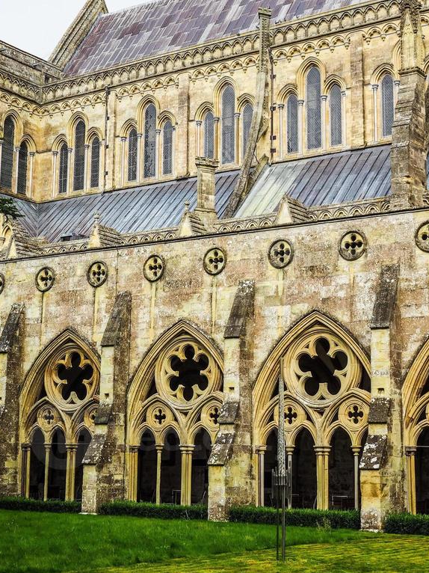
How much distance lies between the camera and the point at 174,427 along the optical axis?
2733cm

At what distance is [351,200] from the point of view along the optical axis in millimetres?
30746

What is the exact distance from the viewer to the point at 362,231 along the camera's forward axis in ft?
80.5

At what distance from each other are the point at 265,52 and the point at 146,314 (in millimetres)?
13742

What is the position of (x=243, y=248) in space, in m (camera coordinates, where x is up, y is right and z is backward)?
(1.02, 0.78, -26.59)

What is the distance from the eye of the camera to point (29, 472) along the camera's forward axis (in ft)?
100

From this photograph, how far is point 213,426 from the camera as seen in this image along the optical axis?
26710mm

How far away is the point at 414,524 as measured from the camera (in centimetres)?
2126

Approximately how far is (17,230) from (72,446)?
436 inches

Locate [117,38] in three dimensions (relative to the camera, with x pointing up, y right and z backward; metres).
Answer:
(11.59, -4.53, -45.94)

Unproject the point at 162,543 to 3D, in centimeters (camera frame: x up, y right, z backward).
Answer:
(-457, -92, -1761)

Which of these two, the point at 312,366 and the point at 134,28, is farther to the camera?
the point at 134,28

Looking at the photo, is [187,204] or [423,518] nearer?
[423,518]

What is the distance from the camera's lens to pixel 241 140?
37.9 metres

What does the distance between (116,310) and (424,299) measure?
30.3 ft

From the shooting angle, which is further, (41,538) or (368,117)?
(368,117)

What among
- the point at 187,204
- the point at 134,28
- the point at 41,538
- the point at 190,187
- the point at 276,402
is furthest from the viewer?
the point at 134,28

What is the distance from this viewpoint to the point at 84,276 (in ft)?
97.1

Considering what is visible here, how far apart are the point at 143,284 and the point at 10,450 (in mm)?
6672

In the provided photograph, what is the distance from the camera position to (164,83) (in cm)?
4026

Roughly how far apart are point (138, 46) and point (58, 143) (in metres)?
5.67

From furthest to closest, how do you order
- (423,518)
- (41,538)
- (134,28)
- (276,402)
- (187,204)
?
(134,28), (187,204), (276,402), (423,518), (41,538)

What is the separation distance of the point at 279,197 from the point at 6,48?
58.6 feet
